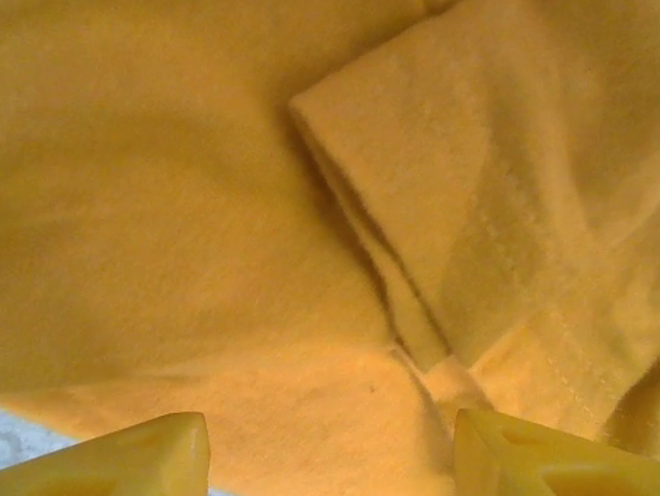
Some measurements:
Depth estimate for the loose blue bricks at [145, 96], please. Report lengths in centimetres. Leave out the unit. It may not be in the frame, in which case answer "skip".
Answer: skip
How much distance separates the camera from pixel [328, 414] in centimetres? Leave out the unit.
Answer: 12
So how far away from us is the stitched sleeve hem at [483, 247] in this picture in centimetres? Leave out the unit. It may not be in the frame, in which case answer "skip".
Answer: 9
Pixel [232, 181] is how far from the camera in centimetres? Leave out the unit.
Answer: 9
